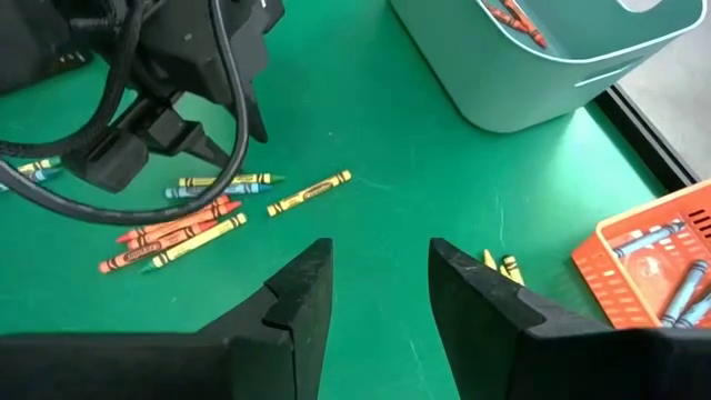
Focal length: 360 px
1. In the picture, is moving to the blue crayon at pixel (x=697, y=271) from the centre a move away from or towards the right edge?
Towards.
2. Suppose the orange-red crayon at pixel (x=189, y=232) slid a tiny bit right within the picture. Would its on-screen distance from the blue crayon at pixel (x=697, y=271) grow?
No.
